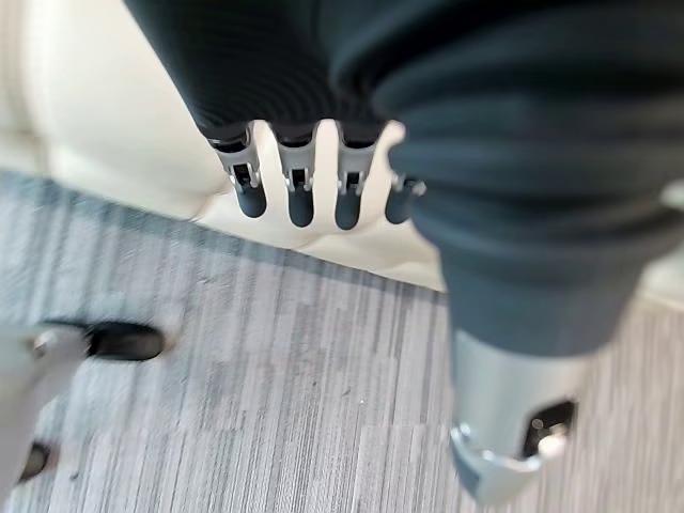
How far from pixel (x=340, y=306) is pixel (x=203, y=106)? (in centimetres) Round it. 71 cm
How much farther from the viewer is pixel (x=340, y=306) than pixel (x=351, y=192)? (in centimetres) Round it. 61 cm
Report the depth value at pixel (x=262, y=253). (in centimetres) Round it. 68 cm
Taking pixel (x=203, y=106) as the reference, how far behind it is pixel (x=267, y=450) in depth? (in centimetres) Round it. 61 cm
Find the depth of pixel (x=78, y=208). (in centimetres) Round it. 54 cm
